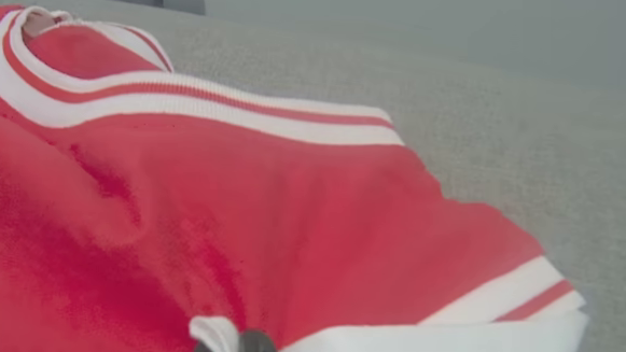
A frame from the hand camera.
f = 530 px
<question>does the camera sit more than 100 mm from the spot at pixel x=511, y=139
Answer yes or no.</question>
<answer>Yes</answer>
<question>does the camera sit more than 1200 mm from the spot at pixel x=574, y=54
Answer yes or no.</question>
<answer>No</answer>
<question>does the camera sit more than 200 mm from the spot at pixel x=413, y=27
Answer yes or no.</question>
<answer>Yes</answer>
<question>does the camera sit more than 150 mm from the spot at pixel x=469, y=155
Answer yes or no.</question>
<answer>Yes</answer>
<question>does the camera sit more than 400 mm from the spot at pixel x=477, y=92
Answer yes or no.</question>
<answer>No</answer>
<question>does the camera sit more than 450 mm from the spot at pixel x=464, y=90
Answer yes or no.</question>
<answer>No</answer>
